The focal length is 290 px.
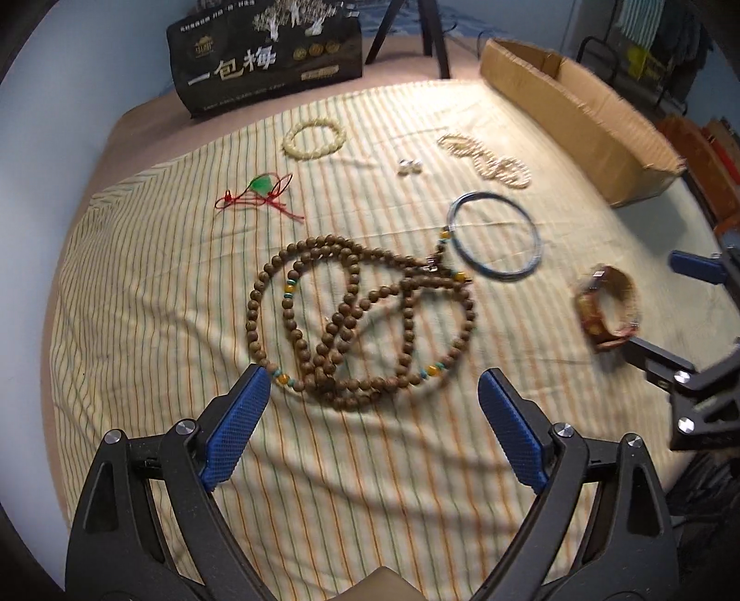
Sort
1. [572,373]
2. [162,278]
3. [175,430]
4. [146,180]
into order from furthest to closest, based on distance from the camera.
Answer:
[146,180] > [162,278] > [572,373] > [175,430]

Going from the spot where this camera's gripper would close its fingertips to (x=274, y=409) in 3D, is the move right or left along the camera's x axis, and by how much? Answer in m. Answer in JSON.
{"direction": "left", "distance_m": 0.051}

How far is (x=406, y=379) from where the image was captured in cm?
13.6

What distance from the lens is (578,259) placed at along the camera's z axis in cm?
16.8

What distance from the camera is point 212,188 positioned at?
0.672 feet

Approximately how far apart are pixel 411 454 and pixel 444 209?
0.507 ft

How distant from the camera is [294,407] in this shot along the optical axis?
0.453 feet

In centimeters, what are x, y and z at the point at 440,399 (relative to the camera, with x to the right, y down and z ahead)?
(3.6, 5.6, 13.8)

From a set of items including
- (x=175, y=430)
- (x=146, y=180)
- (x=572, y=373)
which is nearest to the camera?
(x=175, y=430)

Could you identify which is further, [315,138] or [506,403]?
[315,138]

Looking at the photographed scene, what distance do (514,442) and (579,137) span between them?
0.269 m

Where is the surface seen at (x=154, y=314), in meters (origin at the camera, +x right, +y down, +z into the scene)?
(-0.154, 0.016, 0.160)

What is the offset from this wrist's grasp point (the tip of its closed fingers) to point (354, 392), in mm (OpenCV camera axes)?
(-8, 17, 11)

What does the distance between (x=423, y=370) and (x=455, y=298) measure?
1.79 inches

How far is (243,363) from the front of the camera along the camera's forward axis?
0.147 m

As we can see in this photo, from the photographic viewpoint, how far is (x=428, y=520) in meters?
0.110

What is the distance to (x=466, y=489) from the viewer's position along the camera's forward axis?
0.117 metres

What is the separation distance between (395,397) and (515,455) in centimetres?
7.7

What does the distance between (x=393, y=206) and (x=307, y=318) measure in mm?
94

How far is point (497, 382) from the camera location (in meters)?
0.094

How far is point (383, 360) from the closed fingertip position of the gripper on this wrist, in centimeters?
1.8

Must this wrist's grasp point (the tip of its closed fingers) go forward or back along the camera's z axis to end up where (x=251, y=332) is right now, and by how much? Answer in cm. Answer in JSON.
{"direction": "forward", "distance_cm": 2.1}

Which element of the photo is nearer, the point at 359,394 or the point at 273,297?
the point at 359,394

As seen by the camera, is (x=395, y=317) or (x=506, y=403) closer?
(x=506, y=403)

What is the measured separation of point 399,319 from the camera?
15.6cm

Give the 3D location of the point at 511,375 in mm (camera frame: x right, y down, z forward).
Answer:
(78, 46, 140)

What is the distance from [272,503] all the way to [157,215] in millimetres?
243
